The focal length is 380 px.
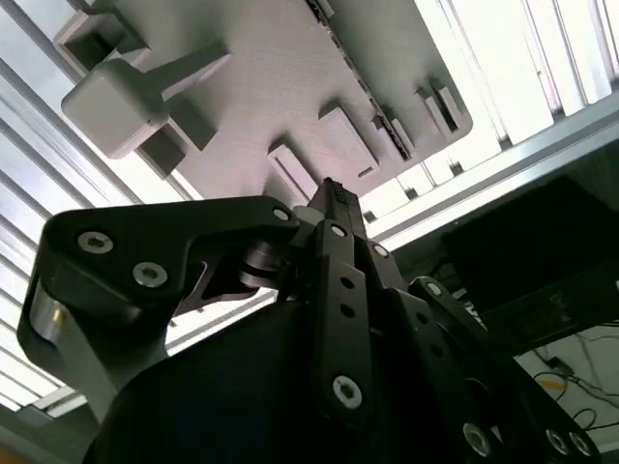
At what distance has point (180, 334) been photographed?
0.413 meters

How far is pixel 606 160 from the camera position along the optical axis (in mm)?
1081

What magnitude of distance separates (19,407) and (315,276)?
0.596 metres

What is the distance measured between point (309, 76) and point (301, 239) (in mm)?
181

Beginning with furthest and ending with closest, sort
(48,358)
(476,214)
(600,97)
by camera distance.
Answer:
1. (476,214)
2. (600,97)
3. (48,358)

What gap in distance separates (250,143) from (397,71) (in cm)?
11.7

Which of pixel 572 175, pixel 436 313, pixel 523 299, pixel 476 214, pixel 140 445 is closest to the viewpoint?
pixel 140 445

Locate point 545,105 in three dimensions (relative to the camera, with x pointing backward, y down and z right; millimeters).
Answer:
(-273, -89, 170)

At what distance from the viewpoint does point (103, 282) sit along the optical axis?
68 millimetres

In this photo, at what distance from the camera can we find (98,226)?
0.077 meters

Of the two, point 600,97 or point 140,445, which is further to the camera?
point 600,97

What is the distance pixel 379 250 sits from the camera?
0.126 meters

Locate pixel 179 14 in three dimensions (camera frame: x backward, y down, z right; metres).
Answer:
(-0.245, -0.139, -0.083)

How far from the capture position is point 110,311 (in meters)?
0.069

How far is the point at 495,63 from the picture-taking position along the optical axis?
0.851 feet

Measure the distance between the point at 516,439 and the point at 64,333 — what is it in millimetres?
96

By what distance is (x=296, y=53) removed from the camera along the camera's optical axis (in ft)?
0.837

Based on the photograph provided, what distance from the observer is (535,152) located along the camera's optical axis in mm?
292

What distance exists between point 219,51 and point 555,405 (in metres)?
0.248

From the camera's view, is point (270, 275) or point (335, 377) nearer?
point (335, 377)

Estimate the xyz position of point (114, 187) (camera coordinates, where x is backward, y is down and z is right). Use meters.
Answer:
(-0.320, -0.036, -0.163)

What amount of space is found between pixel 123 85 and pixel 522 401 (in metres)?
0.156

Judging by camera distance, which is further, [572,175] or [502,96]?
[572,175]
